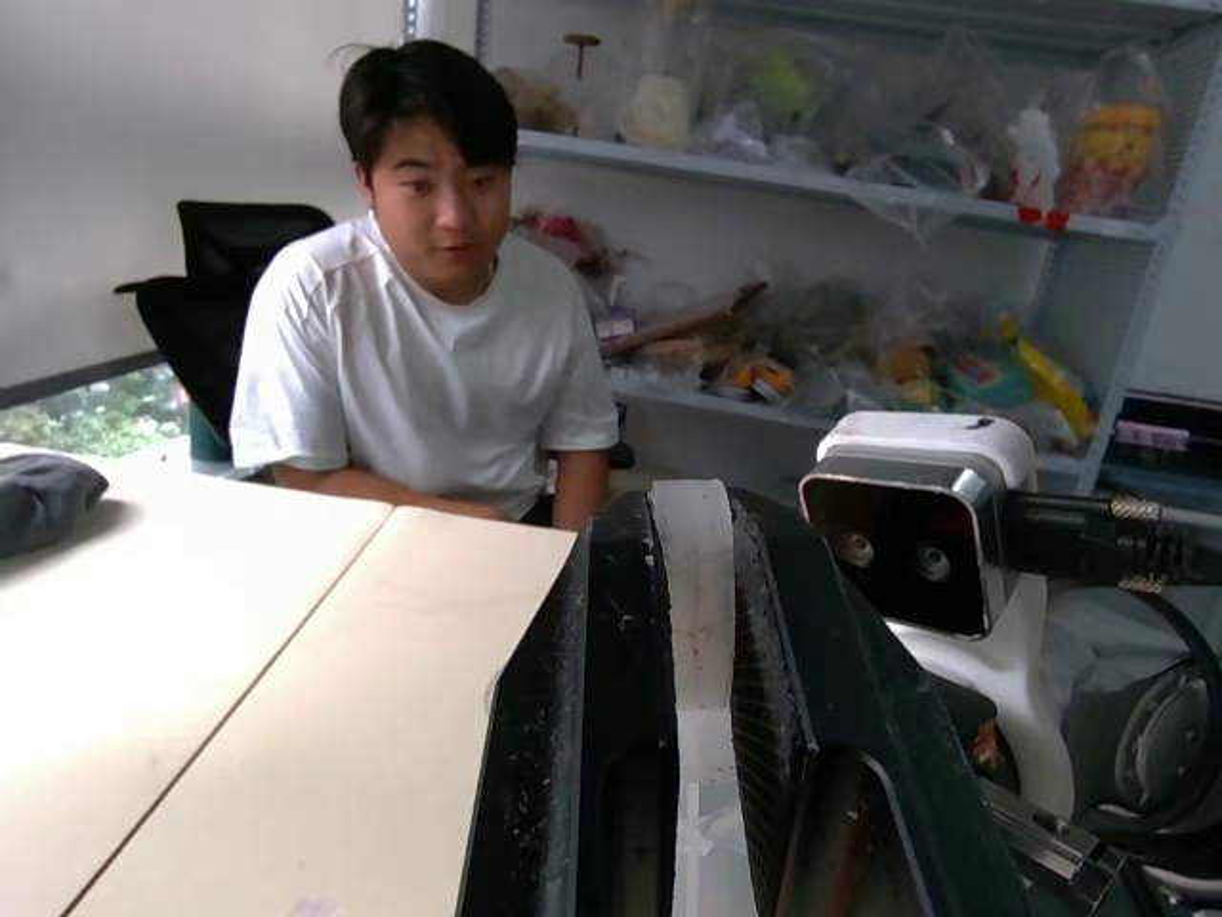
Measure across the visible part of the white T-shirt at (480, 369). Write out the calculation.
Real size ≈ 48.0 cm
Edges: (246, 326), (610, 394)
Apparent size = sqrt((610 - 246)^2 + (394 - 326)^2) = 370 px
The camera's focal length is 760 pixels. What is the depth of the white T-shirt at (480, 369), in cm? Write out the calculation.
Distance from the camera = focal length * real size / apparent size = 760 * 48.0 / 370 = 98.6 cm
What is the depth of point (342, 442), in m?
0.95
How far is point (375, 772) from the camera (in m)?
0.39
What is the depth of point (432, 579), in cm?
58.6
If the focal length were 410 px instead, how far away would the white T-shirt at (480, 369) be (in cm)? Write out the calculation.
Distance from the camera = focal length * real size / apparent size = 410 * 48.0 / 370 = 53.2 cm
